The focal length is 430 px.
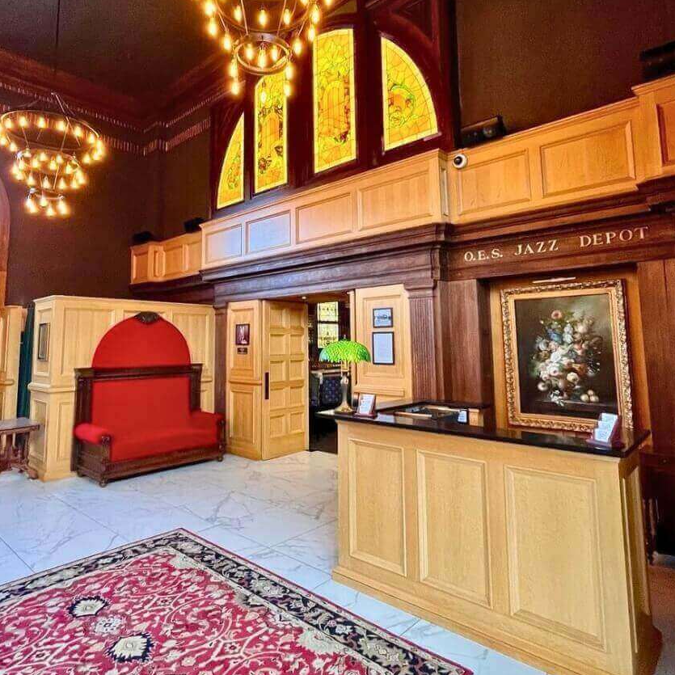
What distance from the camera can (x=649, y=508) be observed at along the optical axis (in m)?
3.31

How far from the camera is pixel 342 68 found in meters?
5.76

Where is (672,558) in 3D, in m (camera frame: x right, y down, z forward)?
(2.51, 1.67, 3.27)

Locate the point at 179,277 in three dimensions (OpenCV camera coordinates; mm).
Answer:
(-2876, -1053, 7756)

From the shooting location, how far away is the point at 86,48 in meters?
7.29

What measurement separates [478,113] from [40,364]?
611cm

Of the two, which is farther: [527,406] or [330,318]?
[330,318]

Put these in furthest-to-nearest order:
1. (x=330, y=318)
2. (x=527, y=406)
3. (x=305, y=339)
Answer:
(x=330, y=318), (x=305, y=339), (x=527, y=406)

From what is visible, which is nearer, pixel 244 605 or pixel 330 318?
pixel 244 605

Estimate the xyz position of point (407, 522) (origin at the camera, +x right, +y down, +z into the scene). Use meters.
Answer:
(0.40, 1.10, 2.50)

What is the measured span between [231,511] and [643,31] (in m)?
5.61

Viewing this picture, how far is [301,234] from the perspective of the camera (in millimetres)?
5705

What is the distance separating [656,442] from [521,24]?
418cm

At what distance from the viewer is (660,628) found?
2406 millimetres

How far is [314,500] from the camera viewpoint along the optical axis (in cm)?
438

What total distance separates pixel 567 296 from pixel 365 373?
2.20 meters

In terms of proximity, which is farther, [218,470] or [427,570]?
[218,470]

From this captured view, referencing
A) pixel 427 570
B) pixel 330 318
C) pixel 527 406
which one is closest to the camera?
pixel 427 570

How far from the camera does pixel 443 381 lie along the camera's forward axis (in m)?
4.54

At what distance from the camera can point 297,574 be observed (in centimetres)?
284

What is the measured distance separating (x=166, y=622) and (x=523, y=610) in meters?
1.91

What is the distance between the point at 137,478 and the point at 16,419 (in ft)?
5.98

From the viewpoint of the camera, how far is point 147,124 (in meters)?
9.13
